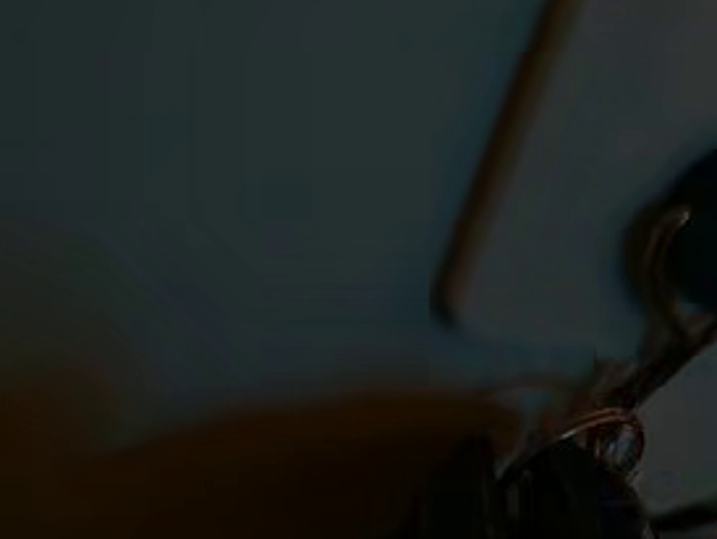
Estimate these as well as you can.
(1) Camera distance of pixel (x=273, y=404)?
Solution: 10.3 cm.
(2) How far does pixel (x=498, y=412) sit from pixel (x=294, y=173)?
Solution: 3.7 cm.
(3) how far between pixel (x=35, y=485) and pixel (x=702, y=255)
Solution: 6.5 cm.
(4) What's the z-distance of pixel (x=294, y=173) from the camera?
Solution: 8.9 cm.
(5) What's the as-the-crow-flies distance from pixel (x=273, y=404) to pixel (x=116, y=98)?
Solution: 3.5 cm.
(6) distance camera pixel (x=514, y=187)
Solution: 9.4 cm.
